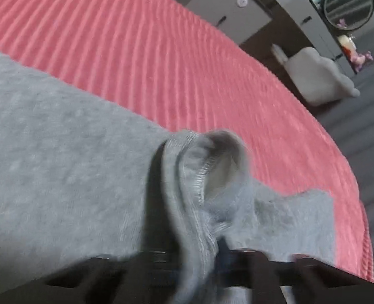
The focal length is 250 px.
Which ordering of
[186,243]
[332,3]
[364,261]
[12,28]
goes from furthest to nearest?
[332,3] → [364,261] → [12,28] → [186,243]

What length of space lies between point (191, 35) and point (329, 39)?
1.356 metres

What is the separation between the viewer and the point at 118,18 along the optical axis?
0.854 ft

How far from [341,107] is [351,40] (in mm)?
606

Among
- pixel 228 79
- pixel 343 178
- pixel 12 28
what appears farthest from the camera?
pixel 343 178

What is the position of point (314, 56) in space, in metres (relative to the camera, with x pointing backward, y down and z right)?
(-1.192, -0.545, 0.684)

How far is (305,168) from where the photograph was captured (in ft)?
1.421

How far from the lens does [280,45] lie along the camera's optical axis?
4.657 ft

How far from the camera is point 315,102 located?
1.382 meters

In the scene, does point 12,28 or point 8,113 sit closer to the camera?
point 8,113

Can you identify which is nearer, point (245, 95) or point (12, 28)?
point (12, 28)

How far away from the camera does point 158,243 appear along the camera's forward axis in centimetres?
13.4

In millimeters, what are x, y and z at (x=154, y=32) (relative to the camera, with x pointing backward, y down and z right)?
(-295, -153, -43)

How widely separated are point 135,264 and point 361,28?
2.210 m

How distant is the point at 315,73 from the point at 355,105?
47.7 centimetres

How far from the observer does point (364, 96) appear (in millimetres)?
1376

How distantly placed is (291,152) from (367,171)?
120.3cm

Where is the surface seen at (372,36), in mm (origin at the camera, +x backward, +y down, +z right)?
(-1426, -962, 1416)

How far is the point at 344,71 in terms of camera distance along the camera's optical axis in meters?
1.452

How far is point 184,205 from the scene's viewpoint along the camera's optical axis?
0.135m

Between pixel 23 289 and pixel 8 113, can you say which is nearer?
pixel 23 289

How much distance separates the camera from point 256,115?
378 millimetres

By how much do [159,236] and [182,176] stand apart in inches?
1.45
